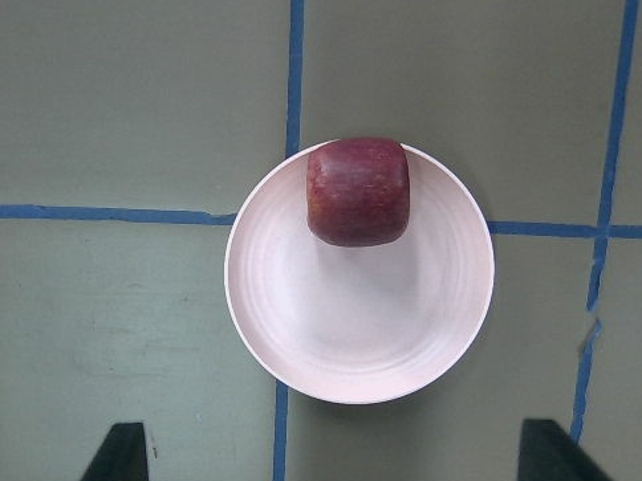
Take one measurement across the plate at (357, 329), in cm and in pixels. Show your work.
Physical size: about 19.5 cm
Opposite edges: (224, 273), (494, 273)
Size in pixels = 494 - 224 = 270 px
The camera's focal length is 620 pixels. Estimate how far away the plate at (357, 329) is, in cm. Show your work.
Distance from the camera = focal length * physical size / size in pixels = 620 * 19.5 / 270 = 44.8 cm
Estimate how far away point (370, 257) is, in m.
0.47
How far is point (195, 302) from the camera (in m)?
0.48
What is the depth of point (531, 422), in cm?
14.2
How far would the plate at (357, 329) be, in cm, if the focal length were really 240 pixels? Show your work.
Distance from the camera = focal length * physical size / size in pixels = 240 * 19.5 / 270 = 17.3 cm
